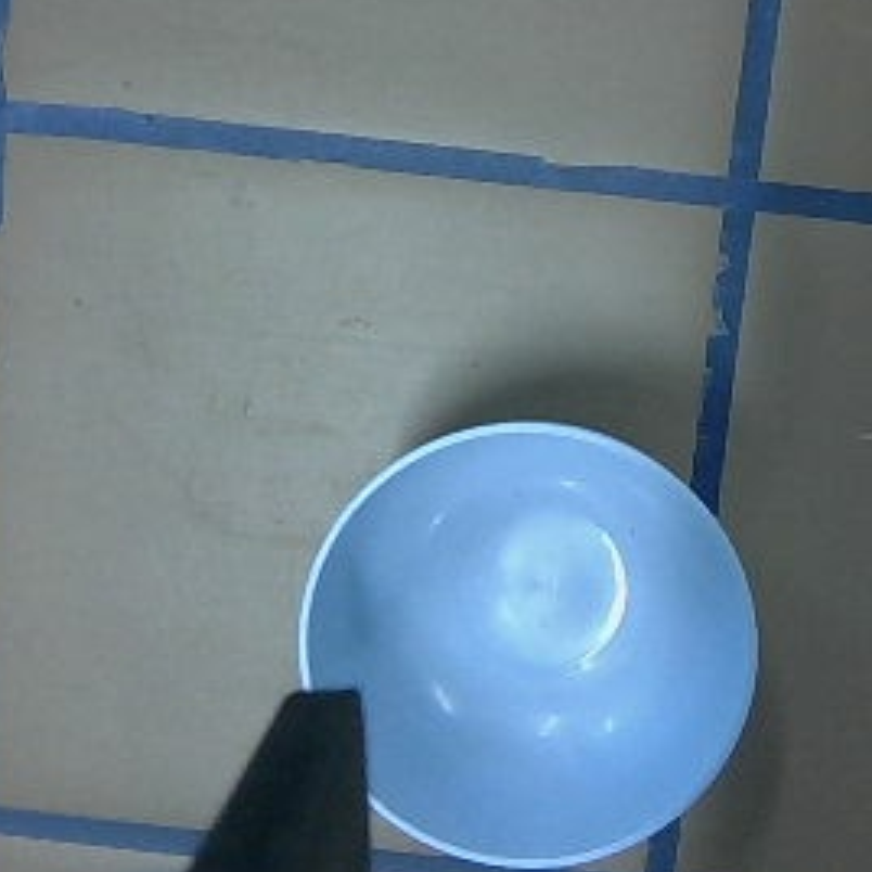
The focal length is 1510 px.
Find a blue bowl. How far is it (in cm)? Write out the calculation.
Location: (531, 603)
Opposite edges: (424, 449), (644, 837)
Apparent size = √((644 − 424)² + (837 − 449)²) = 446 px
Actual size ≈ 13.4 cm
Distance = focal length × actual size ÷ apparent size = 1510 × 13.4 ÷ 446 = 45.4 cm
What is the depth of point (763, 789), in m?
0.51
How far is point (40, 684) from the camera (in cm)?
51.2
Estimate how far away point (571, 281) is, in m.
0.49
